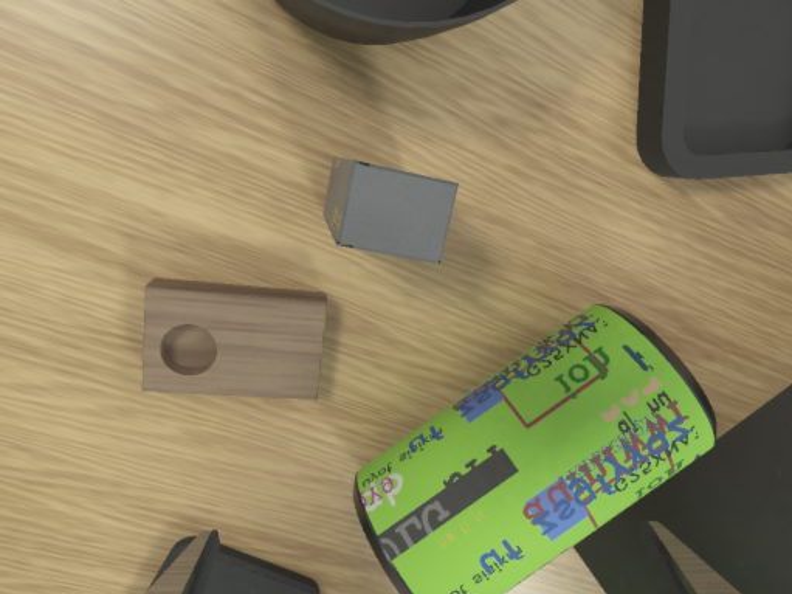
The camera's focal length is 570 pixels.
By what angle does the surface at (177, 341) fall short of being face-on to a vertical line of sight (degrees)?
0 deg
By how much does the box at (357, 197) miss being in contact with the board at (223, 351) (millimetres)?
30 millimeters
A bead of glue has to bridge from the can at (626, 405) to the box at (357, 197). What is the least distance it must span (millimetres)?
64 millimeters
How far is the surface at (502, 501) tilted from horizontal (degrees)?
27 deg
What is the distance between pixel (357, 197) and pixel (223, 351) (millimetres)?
94 millimeters
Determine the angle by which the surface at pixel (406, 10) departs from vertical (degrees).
90 deg
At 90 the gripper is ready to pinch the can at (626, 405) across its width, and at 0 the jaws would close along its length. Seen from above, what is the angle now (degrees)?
33 deg
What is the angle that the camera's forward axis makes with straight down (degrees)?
17 deg
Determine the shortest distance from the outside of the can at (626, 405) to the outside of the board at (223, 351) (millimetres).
32 millimeters
